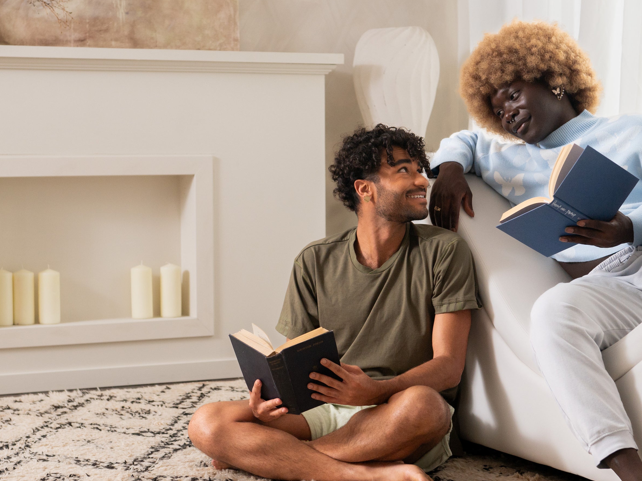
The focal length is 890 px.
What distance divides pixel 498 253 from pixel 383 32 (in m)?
1.60

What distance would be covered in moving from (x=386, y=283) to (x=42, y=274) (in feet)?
4.85

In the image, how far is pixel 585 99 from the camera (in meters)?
2.23

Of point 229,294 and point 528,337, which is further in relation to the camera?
point 229,294

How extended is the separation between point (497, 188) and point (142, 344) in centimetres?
141

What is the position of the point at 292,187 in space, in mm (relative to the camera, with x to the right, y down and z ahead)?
(-101, -191, 3181)

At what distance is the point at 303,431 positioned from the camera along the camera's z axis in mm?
1946

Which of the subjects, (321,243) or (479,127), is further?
(479,127)

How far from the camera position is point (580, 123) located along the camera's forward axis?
2153mm

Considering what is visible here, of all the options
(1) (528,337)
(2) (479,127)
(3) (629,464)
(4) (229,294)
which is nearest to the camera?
(3) (629,464)

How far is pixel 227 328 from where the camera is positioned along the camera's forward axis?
10.3ft

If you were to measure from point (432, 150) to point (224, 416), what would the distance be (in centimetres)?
214

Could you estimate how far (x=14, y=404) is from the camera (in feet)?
8.82

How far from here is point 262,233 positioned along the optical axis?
10.3 ft

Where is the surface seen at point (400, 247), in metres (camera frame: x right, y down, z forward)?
(0.18, 0.02, 2.06)

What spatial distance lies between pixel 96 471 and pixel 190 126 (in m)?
1.42

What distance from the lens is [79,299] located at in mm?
3202

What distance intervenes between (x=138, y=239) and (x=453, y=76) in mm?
1518

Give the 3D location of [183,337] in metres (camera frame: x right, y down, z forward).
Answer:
(-0.48, 0.34, 3.08)

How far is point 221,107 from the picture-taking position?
3.08 metres

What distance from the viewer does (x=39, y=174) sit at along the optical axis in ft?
9.48

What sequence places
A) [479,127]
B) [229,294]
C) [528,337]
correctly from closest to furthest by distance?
1. [528,337]
2. [479,127]
3. [229,294]
